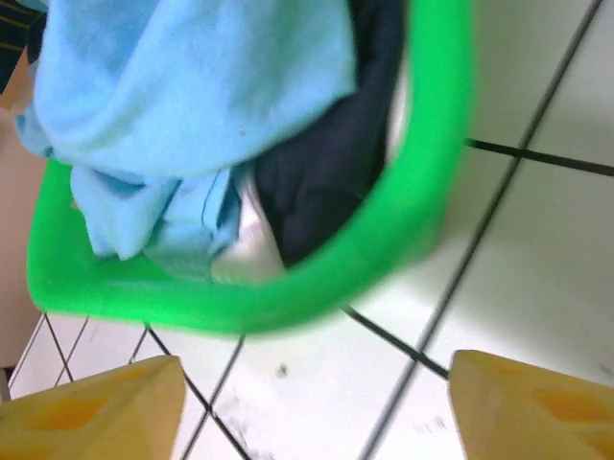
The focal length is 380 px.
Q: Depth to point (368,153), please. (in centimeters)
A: about 12.3 cm
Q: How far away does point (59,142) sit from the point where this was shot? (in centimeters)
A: about 16.0 cm
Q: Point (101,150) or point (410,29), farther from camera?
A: point (101,150)
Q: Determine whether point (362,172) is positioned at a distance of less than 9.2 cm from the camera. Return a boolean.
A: false
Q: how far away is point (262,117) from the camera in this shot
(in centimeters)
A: about 12.2 cm
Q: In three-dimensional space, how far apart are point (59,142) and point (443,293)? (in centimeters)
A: about 17.9 cm
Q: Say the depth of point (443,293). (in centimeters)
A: about 16.8 cm
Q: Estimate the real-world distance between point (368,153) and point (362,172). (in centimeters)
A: about 0.7 cm
